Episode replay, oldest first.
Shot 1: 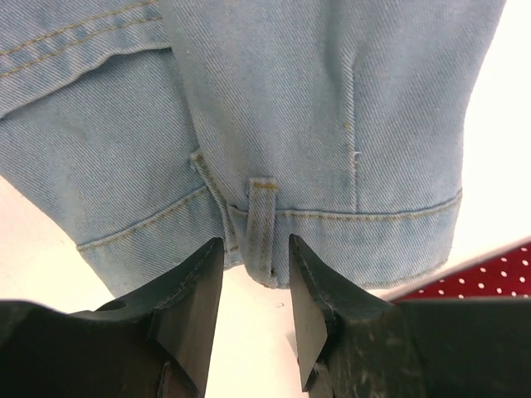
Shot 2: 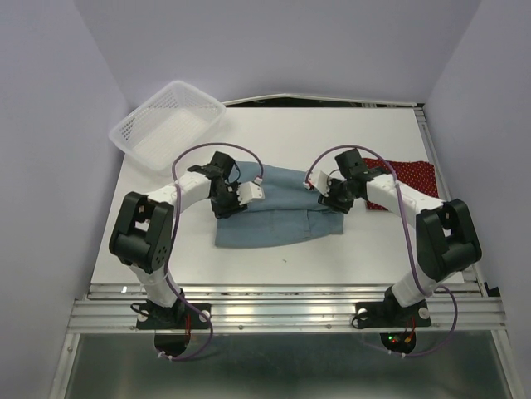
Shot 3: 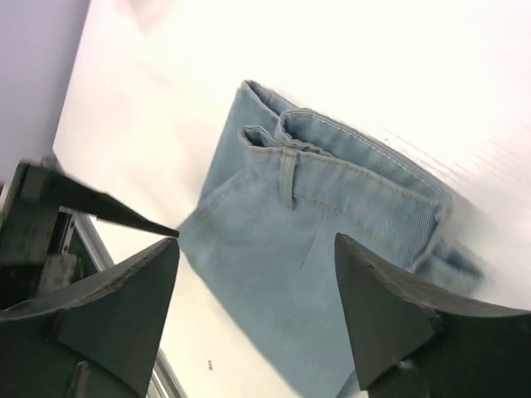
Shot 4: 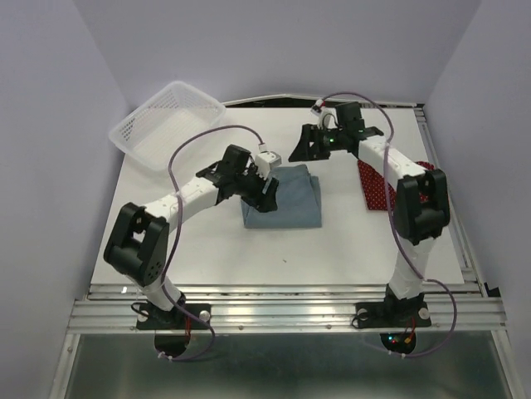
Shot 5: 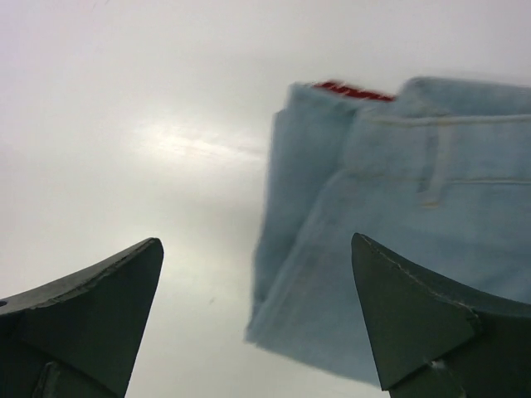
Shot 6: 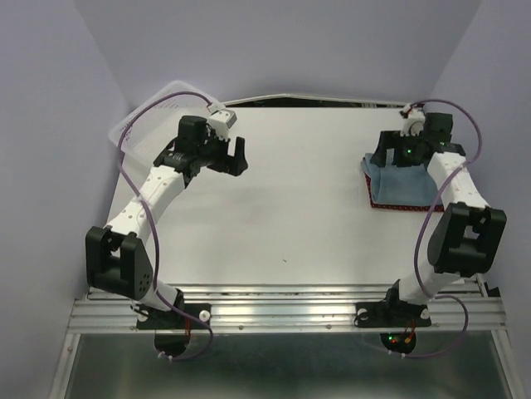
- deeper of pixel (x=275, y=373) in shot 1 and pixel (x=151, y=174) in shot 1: pixel (x=275, y=373) in shot 1
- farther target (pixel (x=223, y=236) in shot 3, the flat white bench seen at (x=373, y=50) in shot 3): pixel (x=223, y=236) in shot 3
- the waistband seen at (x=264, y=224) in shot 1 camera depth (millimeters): 151
